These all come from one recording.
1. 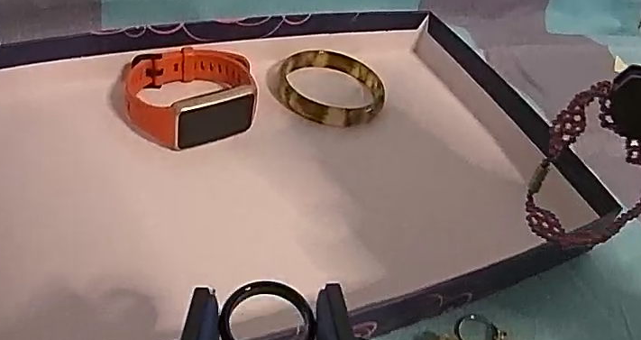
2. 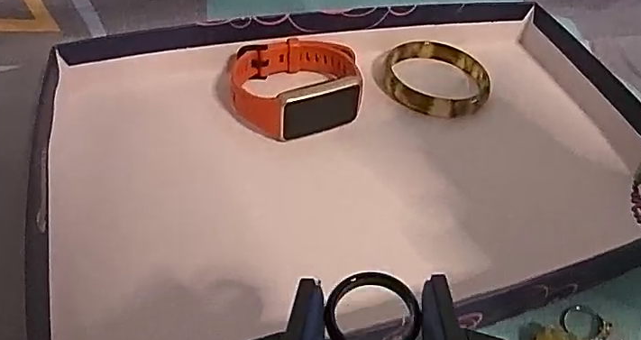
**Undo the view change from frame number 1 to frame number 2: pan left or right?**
right

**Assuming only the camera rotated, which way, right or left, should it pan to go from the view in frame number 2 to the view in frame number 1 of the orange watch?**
right

